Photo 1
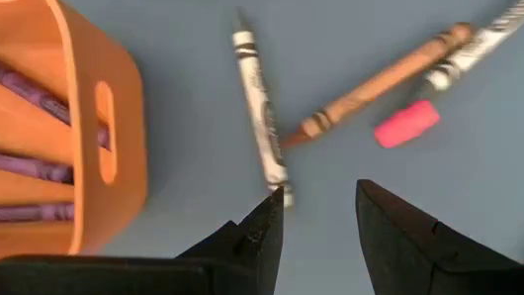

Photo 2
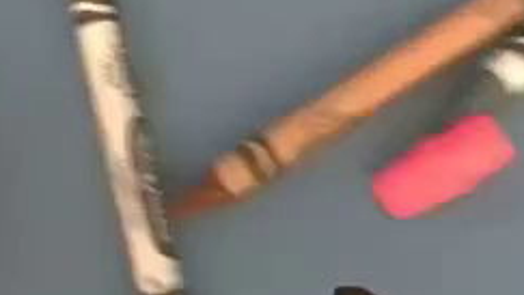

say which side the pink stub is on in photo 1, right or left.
right

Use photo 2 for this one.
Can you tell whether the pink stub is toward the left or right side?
right

